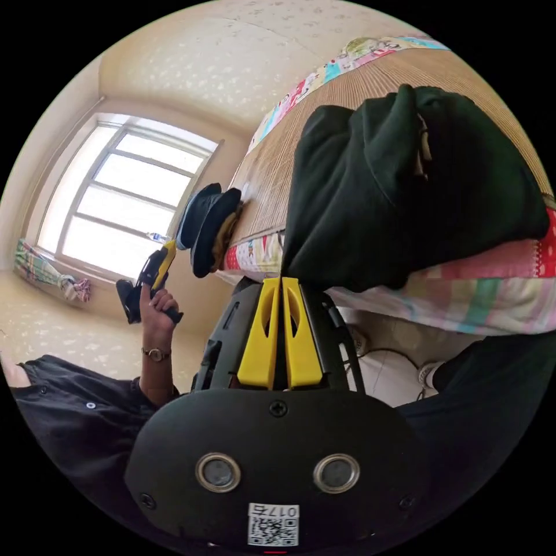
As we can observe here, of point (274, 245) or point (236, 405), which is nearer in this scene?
point (236, 405)

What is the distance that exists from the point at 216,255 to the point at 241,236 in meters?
0.211

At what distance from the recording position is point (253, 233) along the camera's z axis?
0.481 m

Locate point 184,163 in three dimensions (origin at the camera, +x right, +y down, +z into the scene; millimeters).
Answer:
(-1257, -1619, 1617)

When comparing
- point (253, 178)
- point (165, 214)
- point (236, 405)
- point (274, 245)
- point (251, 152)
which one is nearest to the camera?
point (236, 405)

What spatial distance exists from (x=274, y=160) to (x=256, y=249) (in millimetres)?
437

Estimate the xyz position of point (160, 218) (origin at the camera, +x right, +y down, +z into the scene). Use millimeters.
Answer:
(-1420, -789, 1568)

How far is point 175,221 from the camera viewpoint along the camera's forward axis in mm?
1624

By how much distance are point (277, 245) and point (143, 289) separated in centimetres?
29.9

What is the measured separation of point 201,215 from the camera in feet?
2.517

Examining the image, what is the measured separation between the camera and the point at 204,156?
1.712 m

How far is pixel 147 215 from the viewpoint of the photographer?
4.839ft

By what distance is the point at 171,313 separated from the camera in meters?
0.281

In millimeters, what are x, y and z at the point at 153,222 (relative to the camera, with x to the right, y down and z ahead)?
(-1488, -725, 1527)

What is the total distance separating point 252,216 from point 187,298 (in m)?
1.553

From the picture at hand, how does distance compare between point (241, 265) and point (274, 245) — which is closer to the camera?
point (274, 245)

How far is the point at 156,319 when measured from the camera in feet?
0.840

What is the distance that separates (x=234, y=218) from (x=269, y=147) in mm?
473

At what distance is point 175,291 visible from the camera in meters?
1.631

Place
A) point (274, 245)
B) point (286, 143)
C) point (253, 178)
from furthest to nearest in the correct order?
point (253, 178)
point (286, 143)
point (274, 245)

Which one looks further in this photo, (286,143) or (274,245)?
(286,143)

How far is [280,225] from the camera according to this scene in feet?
1.169

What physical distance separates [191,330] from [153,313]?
1754mm
